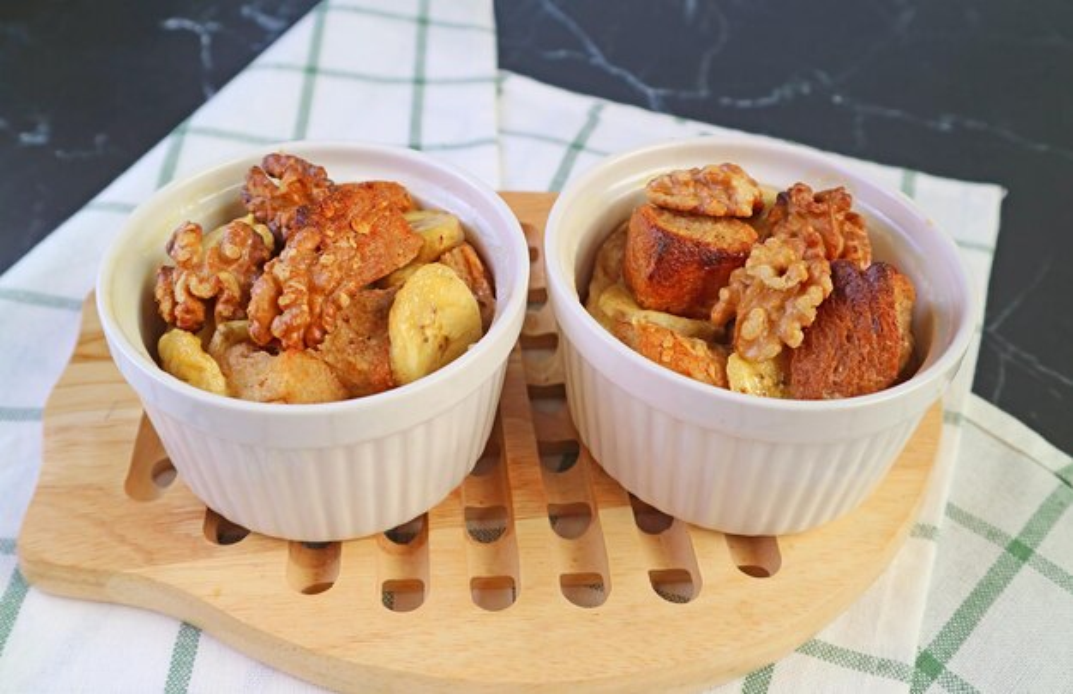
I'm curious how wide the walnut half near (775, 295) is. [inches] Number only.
0.8
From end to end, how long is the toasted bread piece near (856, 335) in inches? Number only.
1.3
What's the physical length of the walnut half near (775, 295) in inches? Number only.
1.2
